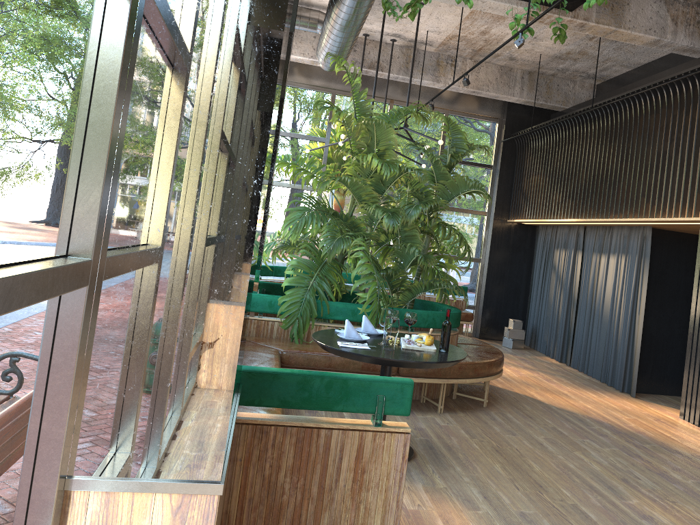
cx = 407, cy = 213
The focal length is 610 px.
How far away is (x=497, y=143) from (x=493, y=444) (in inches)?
260

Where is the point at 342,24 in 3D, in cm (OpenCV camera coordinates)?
(-64, -186, 595)

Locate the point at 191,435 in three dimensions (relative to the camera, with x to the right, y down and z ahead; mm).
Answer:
(-574, 589, 1616)

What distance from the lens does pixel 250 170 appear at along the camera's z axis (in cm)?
166

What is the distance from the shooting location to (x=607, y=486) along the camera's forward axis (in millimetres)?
4136

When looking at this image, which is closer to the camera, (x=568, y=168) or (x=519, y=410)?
(x=519, y=410)

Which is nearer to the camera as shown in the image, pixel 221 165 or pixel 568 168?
pixel 221 165

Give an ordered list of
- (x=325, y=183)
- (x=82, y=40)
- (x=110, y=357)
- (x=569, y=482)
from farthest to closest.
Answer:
(x=325, y=183) > (x=569, y=482) > (x=110, y=357) > (x=82, y=40)

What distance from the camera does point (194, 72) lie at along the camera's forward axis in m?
1.63

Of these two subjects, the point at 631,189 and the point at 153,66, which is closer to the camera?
the point at 153,66

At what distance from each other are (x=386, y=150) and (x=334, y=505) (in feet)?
13.6

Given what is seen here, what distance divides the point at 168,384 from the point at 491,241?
8.92 m

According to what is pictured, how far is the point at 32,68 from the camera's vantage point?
1.15 metres

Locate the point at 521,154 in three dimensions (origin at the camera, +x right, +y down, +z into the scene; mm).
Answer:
(1914, -1005, 10195)

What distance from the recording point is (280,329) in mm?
5466

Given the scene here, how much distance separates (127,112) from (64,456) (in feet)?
2.89

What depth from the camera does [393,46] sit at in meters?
9.10

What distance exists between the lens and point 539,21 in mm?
6448

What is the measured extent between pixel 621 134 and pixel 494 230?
339 centimetres

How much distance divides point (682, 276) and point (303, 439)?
6.26 metres

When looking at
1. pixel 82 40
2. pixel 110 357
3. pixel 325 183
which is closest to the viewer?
pixel 82 40

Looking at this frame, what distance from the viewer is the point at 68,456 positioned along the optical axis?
1540 millimetres

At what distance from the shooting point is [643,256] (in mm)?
7293
